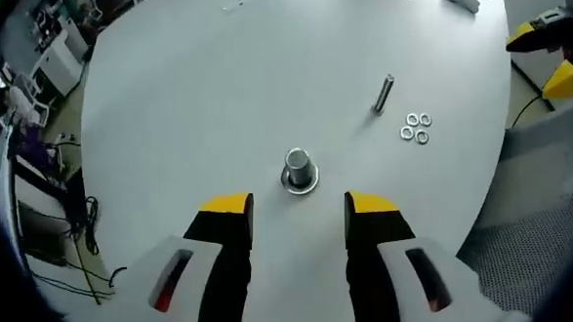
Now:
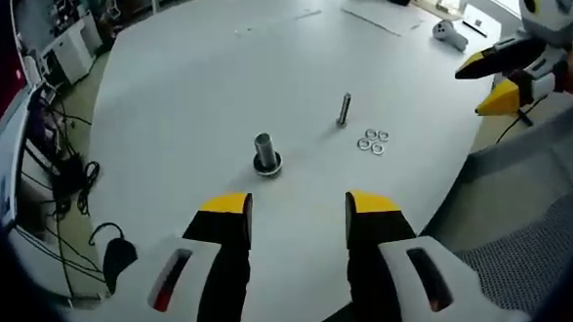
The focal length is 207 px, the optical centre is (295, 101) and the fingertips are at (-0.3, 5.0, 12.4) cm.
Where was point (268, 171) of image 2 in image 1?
[302, 189]
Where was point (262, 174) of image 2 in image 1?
[294, 193]
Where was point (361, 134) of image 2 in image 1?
[402, 120]
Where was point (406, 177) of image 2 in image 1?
[454, 166]
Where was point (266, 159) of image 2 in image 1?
[299, 178]
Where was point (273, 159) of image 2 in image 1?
[309, 175]
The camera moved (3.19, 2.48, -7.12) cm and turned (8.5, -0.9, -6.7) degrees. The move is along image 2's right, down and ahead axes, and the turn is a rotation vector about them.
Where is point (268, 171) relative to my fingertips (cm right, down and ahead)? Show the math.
Match in image 1: (302, 189)
Lens distortion: small
Without the rotation = (302, 189) rotated by (-8.5, 0.9, 6.7) degrees = (293, 228)
Parallax in y = 228 - 171 = 57 px
Pixels from centre = 228 - 101 = 127 px
Depth = (focal length · move down - pixels from centre · move ahead) / parallax = (207 · 2.48 - 127 · (-7.12)) / 57 = (513.36 - (-904.24)) / 57 = 1417.6 / 57 = 24.9 cm
Right of the camera ≈ -3.3 cm
Down from the camera ≈ 8.8 cm
From the fingertips = (right, down, depth) - fingertips = (-3.3, 8.8, 24.9) - (-0.3, 5.0, 12.4) = (-3.0, 3.8, 12.5) cm
Would closing now pinch that exact spot? no
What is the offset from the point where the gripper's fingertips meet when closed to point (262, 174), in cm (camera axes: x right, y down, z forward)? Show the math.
Match in image 1: (294, 193)
Lens distortion: small
Without the rotation = (294, 193) rotated by (-8.5, 0.9, 6.7) degrees = (284, 232)
Parallax in y = 232 - 174 = 58 px
Pixels from centre = 232 - 101 = 131 px
Depth = (focal length · move down - pixels from centre · move ahead) / parallax = (207 · 2.48 - 131 · (-7.12)) / 58 = (513.36 - (-932.72)) / 58 = 1446.08 / 58 = 24.9 cm
Right of the camera ≈ -4.2 cm
Down from the camera ≈ 9.3 cm
From the fingertips = (right, down, depth) - fingertips = (-4.2, 9.3, 24.9) - (-0.3, 5.0, 12.4) = (-3.9, 4.3, 12.5) cm
Would closing now pinch that exact spot? no
